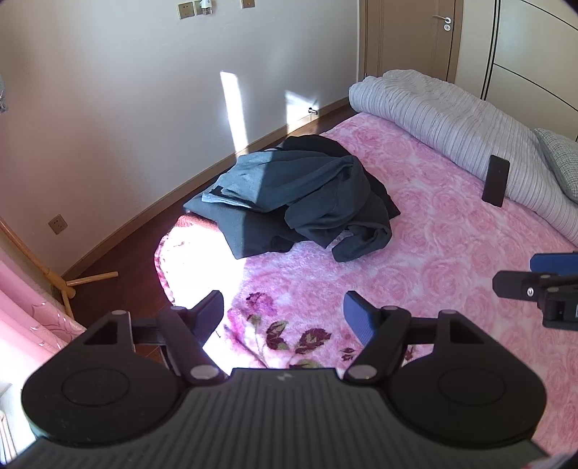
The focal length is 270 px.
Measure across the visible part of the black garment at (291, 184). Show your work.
True span ~ 20.2 cm
Edge pixels: (290, 248), (293, 150)
Span in pixels = sqrt((293 - 290)**2 + (248 - 150)**2) = 98 px
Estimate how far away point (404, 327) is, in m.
0.083
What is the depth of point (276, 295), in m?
0.500
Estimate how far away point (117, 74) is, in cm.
79.8
